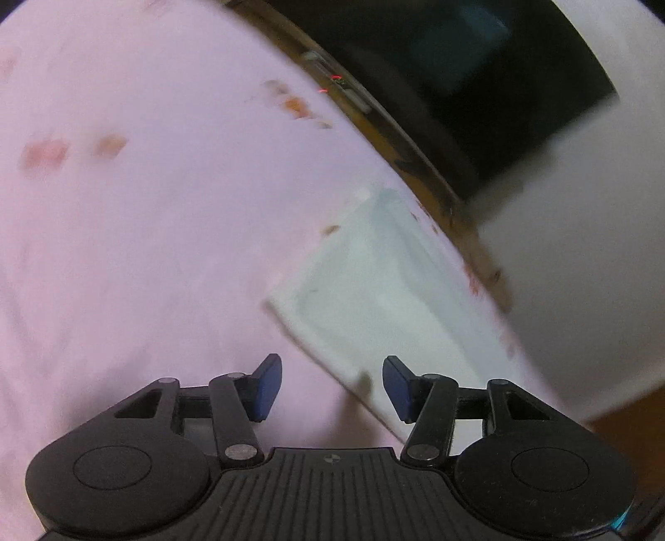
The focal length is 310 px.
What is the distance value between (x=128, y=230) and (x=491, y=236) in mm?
1228

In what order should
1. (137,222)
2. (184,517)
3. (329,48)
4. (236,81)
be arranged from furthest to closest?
(329,48)
(236,81)
(137,222)
(184,517)

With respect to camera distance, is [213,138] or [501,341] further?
[501,341]

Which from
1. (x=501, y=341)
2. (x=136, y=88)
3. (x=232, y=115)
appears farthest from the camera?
(x=501, y=341)

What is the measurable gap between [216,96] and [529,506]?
11.49 inches

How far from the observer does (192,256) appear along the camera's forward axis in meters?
0.135

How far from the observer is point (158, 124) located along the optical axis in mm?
150

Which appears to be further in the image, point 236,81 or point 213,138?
point 236,81

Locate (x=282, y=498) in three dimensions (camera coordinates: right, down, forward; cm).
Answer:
(-1.0, 3.9, 4.6)

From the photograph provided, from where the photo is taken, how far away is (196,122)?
177 mm

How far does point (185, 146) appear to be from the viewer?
161 mm

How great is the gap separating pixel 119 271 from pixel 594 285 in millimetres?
1556

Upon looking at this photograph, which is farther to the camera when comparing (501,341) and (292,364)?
(501,341)

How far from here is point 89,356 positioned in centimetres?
8.1

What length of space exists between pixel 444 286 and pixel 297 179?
9.03 inches

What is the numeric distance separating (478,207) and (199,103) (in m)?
0.990

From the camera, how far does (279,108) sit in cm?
27.5

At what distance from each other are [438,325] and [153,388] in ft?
0.893

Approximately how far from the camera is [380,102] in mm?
754

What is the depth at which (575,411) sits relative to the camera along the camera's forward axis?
1.421m

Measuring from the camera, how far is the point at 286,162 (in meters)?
0.237

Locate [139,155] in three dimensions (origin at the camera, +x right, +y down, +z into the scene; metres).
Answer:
(-0.108, -0.070, 0.132)

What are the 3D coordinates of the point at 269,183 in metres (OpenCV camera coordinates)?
(-0.048, -0.071, 0.206)
